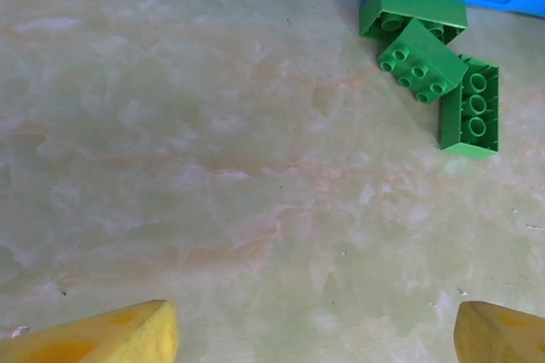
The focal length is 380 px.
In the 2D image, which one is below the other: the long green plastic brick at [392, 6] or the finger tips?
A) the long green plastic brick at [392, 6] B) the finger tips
B

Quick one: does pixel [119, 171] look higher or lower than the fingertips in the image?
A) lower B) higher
B

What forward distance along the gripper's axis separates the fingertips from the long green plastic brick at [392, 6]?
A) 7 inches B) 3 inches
A

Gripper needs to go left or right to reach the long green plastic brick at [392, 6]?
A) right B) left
A

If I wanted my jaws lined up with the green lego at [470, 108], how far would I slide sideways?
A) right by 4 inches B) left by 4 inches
A

